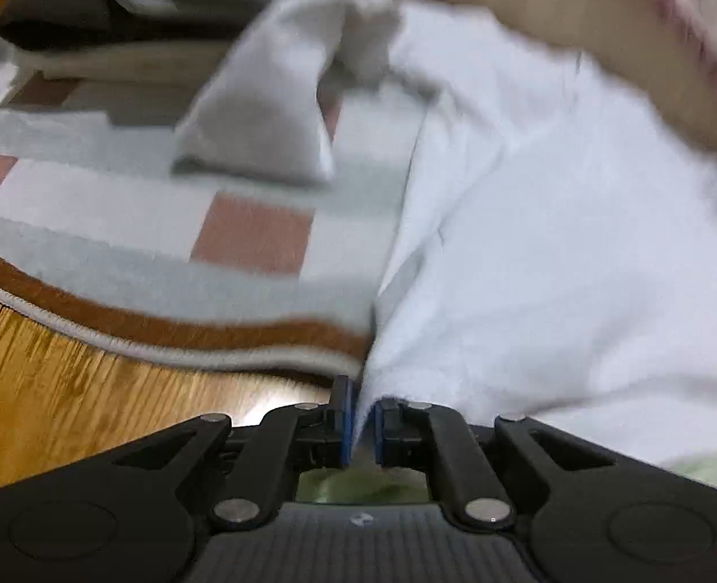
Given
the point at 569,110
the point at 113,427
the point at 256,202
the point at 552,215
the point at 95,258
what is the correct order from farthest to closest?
1. the point at 569,110
2. the point at 552,215
3. the point at 256,202
4. the point at 95,258
5. the point at 113,427

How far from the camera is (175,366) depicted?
0.202 meters

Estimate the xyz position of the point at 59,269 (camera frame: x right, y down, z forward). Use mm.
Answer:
(-178, -14, 210)

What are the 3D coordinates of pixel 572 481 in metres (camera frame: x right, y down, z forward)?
(0.038, 0.034, 0.064)

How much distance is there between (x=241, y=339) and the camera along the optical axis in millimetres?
219

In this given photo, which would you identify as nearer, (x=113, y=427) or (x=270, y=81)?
(x=113, y=427)

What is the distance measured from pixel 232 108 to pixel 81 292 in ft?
0.472

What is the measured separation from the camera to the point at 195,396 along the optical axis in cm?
19.7

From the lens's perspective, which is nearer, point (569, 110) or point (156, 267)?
point (156, 267)

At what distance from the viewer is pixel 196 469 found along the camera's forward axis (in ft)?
0.242

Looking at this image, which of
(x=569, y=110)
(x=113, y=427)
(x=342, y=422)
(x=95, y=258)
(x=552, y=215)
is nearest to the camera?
(x=342, y=422)

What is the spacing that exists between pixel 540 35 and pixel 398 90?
1.318 feet

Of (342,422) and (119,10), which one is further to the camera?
(119,10)

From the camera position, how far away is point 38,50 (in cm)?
24.3

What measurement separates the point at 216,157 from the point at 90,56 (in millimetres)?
164

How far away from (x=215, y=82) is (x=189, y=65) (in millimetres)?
98

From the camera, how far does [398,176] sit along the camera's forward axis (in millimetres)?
319

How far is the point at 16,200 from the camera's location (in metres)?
0.220

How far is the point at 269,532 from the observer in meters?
0.056

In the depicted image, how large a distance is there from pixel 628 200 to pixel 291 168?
14.39 inches

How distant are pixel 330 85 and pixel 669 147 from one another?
58.2 cm

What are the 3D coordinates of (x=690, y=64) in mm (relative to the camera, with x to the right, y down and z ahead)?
(604, -413, 513)

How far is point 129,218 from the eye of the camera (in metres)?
0.239
